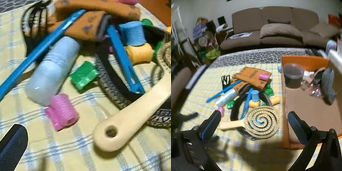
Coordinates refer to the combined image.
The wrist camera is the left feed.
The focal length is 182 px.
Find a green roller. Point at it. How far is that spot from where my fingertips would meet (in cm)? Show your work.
Where the fingertips would meet: pixel (102, 121), depth ≈ 13.1 cm
Green roller: pixel (84, 76), depth ≈ 20.0 cm
Forward = object depth − fingertip depth = 20.0 − 13.1 = 6.9 cm
Right of the fingertips ≈ -2.0 cm
Down from the fingertips ≈ -3.3 cm
Total distance = √(forward² + right² + down²) = √(6.9² + (-2.0)² + (-3.3)²) = 7.9 cm
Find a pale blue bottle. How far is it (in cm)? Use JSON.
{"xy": [57, 69], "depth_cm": 19.9}
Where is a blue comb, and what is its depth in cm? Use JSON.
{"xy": [31, 58], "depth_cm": 20.8}
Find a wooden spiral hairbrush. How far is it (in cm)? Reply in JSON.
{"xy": [166, 78], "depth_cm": 16.5}
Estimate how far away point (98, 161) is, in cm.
15.5
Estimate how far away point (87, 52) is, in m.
0.251
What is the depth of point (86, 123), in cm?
18.1
